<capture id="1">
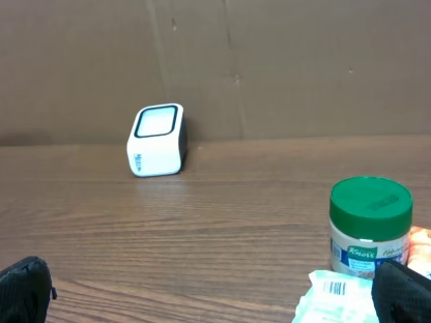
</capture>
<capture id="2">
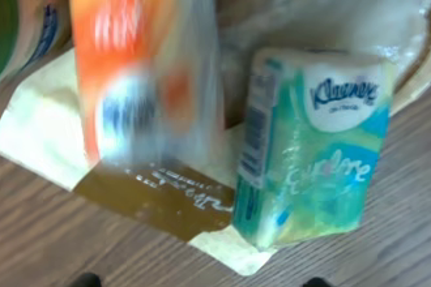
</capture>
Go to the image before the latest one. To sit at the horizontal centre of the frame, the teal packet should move left.
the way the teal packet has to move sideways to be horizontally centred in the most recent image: left.
